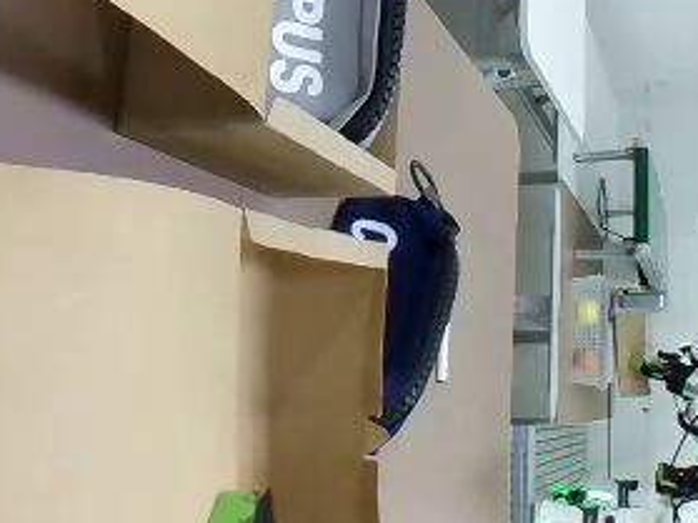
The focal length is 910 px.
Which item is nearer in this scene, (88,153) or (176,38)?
(176,38)

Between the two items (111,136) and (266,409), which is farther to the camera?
(266,409)

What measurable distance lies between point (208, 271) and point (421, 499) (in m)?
0.571

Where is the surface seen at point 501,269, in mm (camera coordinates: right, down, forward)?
(198, 10, 1170)

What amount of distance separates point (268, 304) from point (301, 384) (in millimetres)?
58

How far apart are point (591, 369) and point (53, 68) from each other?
2115 millimetres

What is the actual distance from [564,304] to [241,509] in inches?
82.16

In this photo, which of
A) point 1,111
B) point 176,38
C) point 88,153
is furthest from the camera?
point 88,153

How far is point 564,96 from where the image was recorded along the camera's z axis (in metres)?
1.652

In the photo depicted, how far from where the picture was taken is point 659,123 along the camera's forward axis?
11.550ft

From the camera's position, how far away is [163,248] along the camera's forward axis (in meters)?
0.353

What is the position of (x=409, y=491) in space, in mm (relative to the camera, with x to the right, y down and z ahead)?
(54, 220, 847)

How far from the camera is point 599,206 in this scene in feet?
8.051

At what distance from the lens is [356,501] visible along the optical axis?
1.869 feet

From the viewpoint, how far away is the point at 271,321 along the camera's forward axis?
611 mm

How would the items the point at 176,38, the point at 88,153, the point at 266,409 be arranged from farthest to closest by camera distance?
the point at 266,409, the point at 88,153, the point at 176,38

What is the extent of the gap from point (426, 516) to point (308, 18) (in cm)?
55.3

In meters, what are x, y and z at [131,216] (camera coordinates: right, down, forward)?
(-0.082, -0.017, 0.335)

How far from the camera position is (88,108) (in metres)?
0.435

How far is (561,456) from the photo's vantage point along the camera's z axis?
2.363 metres

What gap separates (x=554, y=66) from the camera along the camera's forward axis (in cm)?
156.4

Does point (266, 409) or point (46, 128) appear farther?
point (266, 409)
